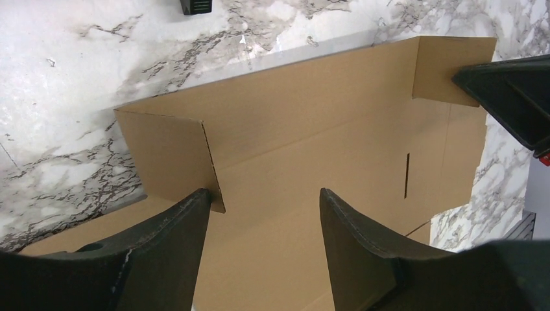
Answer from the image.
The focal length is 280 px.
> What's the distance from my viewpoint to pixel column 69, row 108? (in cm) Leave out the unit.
15.2
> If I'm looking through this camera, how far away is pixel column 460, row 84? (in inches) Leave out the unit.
9.2
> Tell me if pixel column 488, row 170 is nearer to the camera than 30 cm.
no
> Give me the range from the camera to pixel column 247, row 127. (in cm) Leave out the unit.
20.6
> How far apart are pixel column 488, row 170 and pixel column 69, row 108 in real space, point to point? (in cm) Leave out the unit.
57.2
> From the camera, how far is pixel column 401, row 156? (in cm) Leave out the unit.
30.7
